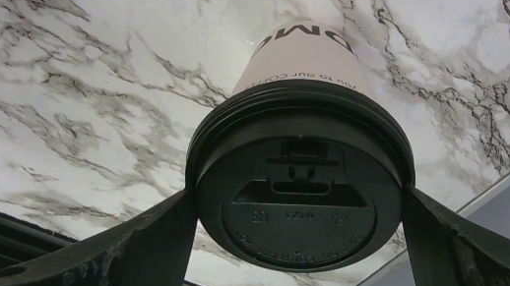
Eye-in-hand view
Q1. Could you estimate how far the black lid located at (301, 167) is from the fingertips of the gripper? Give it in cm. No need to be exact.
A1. 2

